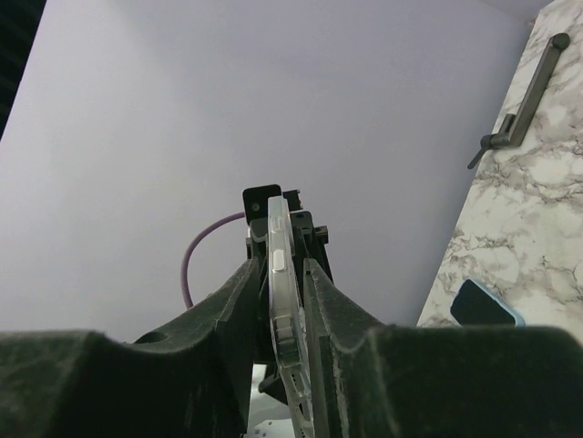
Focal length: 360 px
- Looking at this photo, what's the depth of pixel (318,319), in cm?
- 8.6 cm.
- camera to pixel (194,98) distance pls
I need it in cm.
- 71.2 cm.
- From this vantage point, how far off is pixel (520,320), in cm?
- 47.4 cm.
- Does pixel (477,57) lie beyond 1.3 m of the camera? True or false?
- False.
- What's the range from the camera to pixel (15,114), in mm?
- 693 mm.
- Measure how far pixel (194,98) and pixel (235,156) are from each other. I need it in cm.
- 14.1 cm.
